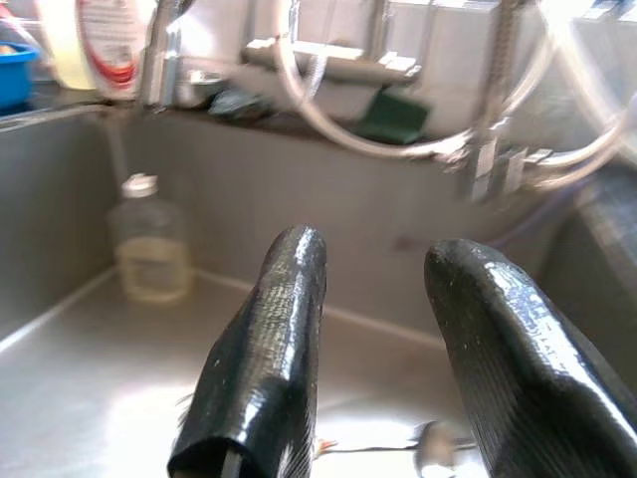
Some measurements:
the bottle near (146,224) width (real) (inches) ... 3
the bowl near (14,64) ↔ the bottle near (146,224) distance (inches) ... 8
